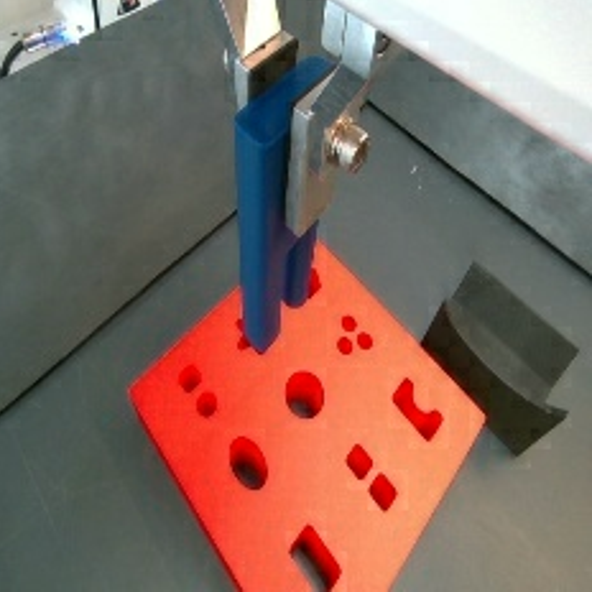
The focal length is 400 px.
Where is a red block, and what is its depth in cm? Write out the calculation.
Position in the image: (325, 455)
Endpoints: (207, 533), (414, 343)
Size in pixels = √((414 - 207)² + (533 - 343)²) = 281 px
Physical size ≈ 22.9 cm
Distance from the camera = focal length × physical size / size in pixels = 400 × 22.9 / 281 = 32.6 cm
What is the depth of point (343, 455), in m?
0.336
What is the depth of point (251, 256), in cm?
14.9
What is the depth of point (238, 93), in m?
0.131
